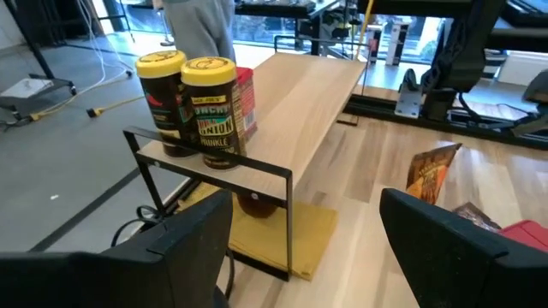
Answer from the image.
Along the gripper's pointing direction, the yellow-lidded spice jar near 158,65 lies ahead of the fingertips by 0.170 meters.
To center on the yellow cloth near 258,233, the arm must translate left.
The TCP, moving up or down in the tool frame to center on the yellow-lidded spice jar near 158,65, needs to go 0.048 meters up.
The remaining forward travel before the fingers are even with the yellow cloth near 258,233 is 0.243 meters.
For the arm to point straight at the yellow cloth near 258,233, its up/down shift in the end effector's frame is 0.186 meters down.
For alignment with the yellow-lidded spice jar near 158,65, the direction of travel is left.
